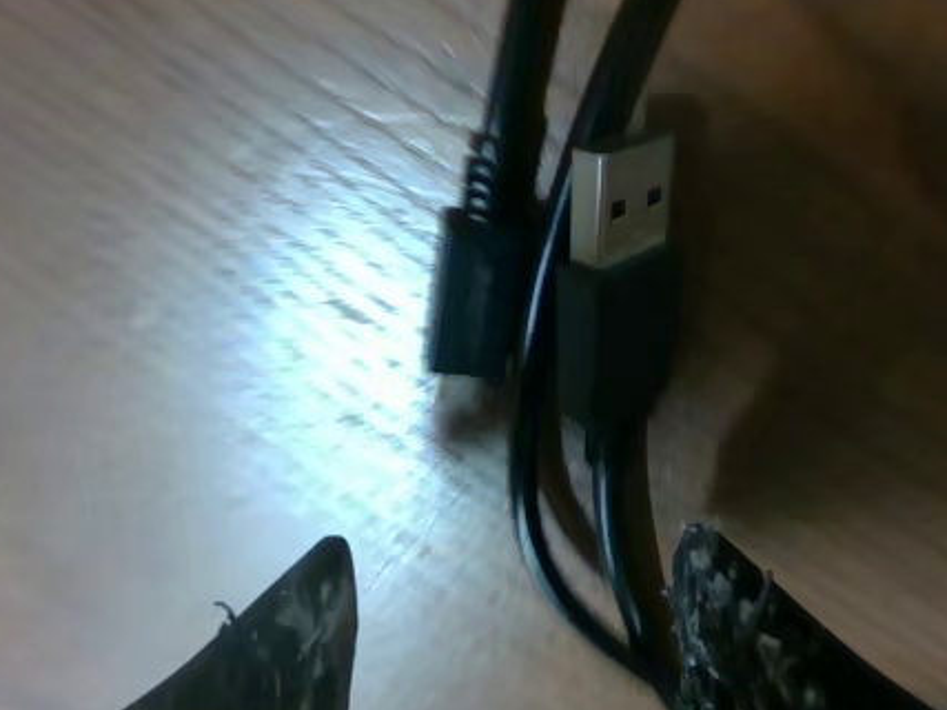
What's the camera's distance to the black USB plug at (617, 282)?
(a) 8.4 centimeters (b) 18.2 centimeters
(a) 8.4 centimeters
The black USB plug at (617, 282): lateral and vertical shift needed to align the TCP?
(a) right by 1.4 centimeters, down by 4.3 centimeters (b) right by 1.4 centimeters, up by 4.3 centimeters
(b) right by 1.4 centimeters, up by 4.3 centimeters
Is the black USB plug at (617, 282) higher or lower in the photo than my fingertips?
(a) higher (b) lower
(a) higher
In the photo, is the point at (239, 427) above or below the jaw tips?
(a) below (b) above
(b) above
